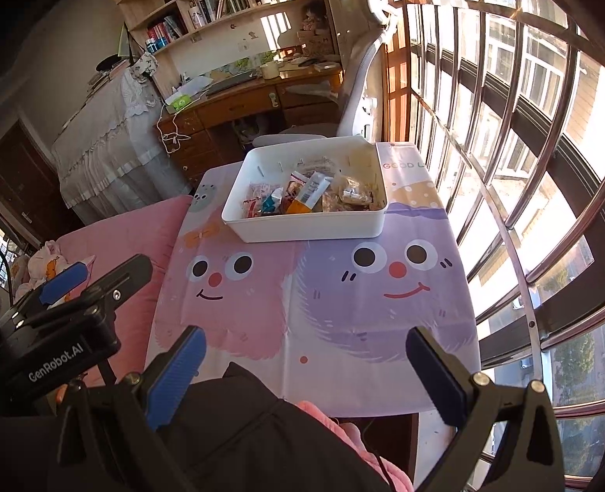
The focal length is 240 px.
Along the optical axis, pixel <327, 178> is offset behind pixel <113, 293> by 360 mm.
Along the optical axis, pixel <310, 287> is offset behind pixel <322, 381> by 96 mm.
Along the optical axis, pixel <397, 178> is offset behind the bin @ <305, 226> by 94 mm.
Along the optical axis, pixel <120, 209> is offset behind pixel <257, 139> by 876 mm.
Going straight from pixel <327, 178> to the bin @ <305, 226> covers 104 mm.
